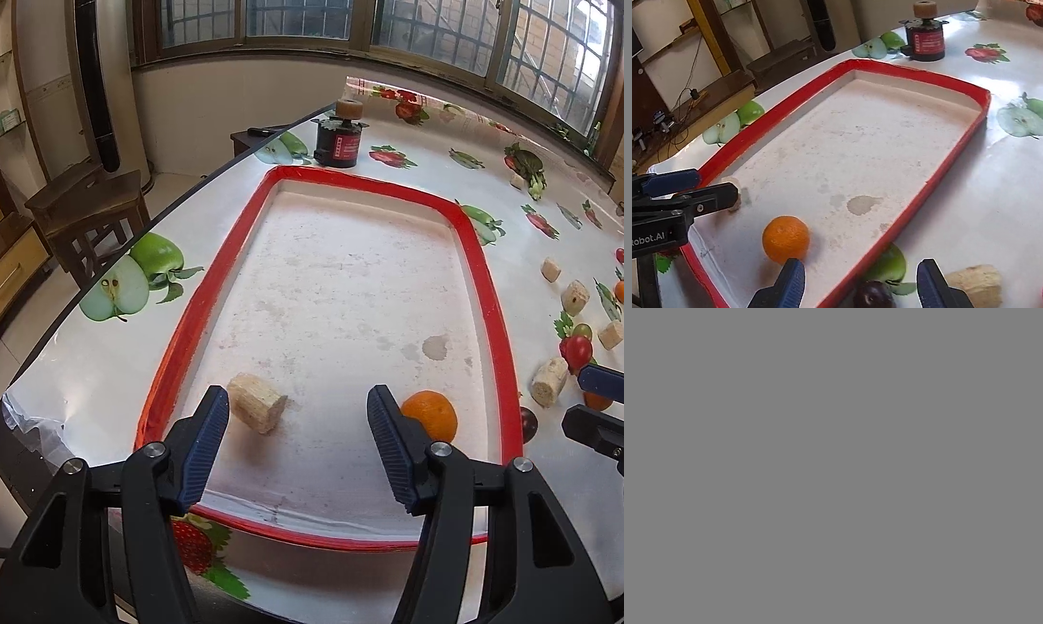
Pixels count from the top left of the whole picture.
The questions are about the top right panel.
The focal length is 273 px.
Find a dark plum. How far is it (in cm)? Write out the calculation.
Pixel: (874, 302)
Opposite edges: (852, 303), (896, 303)
Size in the image = 896 - 852 = 44 px
Physical size ≈ 2.5 cm
Distance = focal length · physical size / size in the image = 273 · 2.5 / 44 = 15.5 cm
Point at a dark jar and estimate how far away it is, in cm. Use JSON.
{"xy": [925, 41], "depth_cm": 33.8}
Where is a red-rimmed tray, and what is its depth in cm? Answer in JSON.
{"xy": [958, 147], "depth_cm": 20.5}
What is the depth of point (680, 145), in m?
1.45
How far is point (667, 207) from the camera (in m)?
0.13
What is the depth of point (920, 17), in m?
0.32
